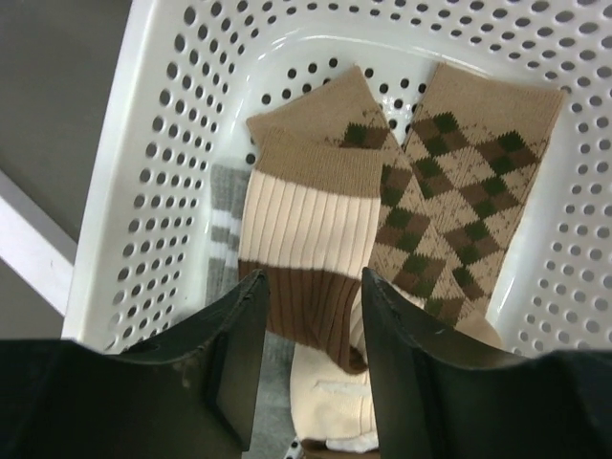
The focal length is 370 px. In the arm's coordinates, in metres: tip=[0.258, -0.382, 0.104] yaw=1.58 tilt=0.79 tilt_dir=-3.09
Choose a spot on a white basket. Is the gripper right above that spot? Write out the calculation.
White basket: at (211, 59)
Going straight down, the gripper lands at: (318, 259)
Error right in the picture ≈ -0.051 m
Error up in the picture ≈ 0.100 m
Picture right, in the arm's axes = (cos(yaw), sin(yaw)) = (cos(1.58), sin(1.58)) = (-0.009, 1.000)
Picture up, in the arm's axes = (-sin(yaw), cos(yaw)) = (-1.000, -0.009)
Move = error right · picture right + error up · picture up = -0.051 · (-0.009, 1.000) + 0.100 · (-1.000, -0.009) = (-0.100, -0.052) m
Target = tip + move = (0.258, -0.382) + (-0.100, -0.052) = (0.158, -0.434) m
Length of the move = √((-0.100)² + (-0.052)²) = 0.113 m
Lined up (within 0.02 m)? 0.113 ≥ 0.02, so no
